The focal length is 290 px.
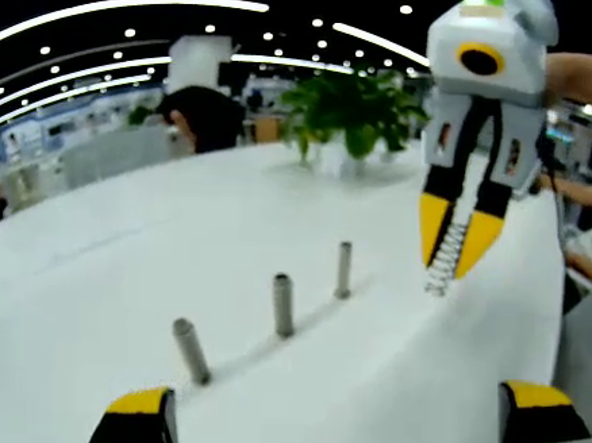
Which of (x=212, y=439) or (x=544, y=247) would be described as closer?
(x=212, y=439)

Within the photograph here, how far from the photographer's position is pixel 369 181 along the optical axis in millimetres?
687

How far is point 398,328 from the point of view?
0.757 ft

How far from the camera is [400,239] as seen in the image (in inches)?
15.56

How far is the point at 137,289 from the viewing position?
290 mm

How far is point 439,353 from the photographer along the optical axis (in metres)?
0.20

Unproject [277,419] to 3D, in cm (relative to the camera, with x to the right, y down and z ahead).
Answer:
(-1.6, 12.8, 15.6)

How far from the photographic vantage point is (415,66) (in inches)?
206.56

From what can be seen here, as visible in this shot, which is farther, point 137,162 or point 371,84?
point 137,162

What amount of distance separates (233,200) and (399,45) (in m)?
5.78

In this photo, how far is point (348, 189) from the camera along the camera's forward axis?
0.61m

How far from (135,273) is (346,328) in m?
0.27

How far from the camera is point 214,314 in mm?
256

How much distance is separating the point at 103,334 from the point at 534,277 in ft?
1.73

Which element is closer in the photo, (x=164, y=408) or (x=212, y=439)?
(x=164, y=408)

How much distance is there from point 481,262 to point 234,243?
1.126 feet

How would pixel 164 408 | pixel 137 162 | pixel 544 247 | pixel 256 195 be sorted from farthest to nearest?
pixel 137 162
pixel 256 195
pixel 544 247
pixel 164 408

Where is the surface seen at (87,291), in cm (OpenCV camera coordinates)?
(-26.6, 7.5, 28.3)

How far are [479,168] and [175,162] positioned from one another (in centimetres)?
120.2

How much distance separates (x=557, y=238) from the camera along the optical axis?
40.8cm

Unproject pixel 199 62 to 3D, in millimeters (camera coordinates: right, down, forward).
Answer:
(-1752, -2803, 4296)

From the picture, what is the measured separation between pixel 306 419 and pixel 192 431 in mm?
78

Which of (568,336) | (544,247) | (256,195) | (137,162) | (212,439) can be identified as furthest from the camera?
(137,162)
